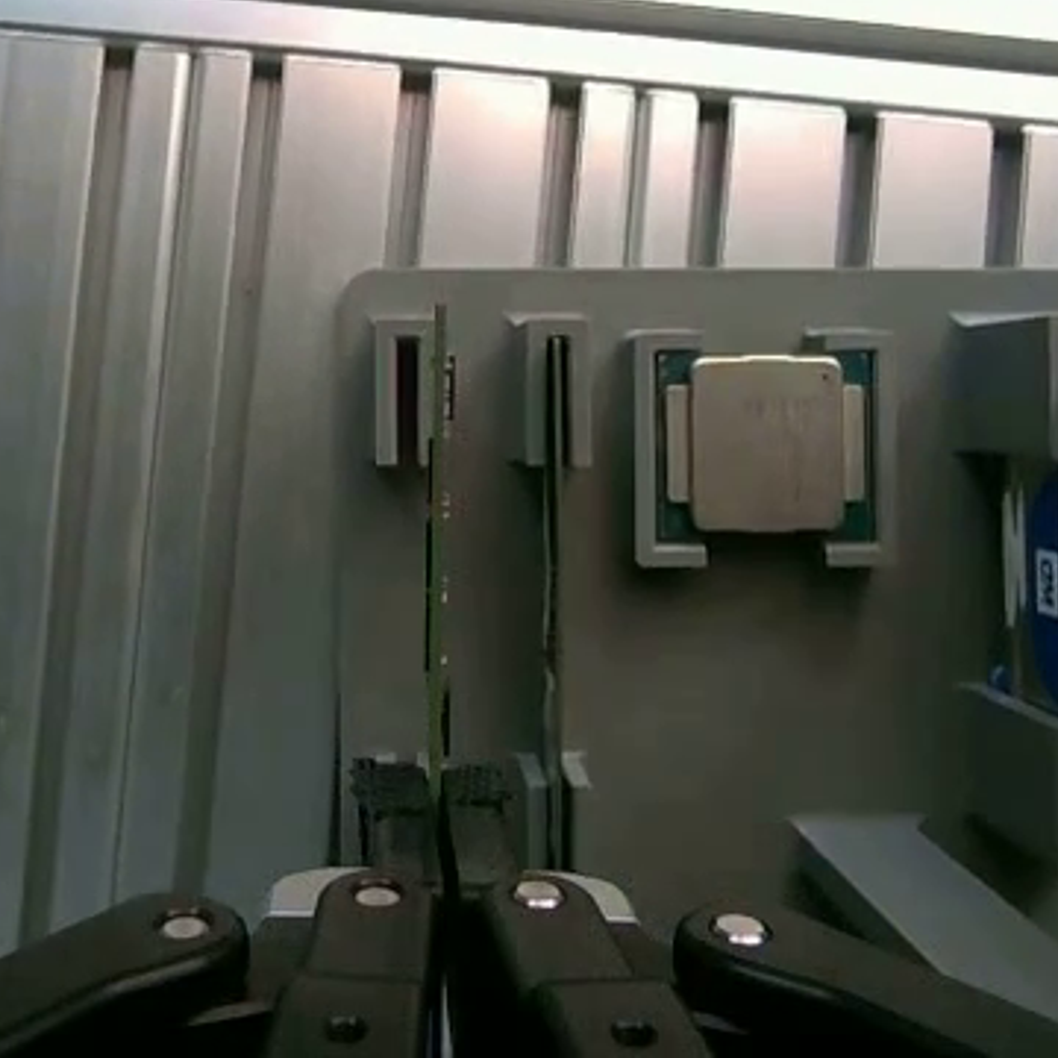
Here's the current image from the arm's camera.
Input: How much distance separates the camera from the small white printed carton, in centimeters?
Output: Not found
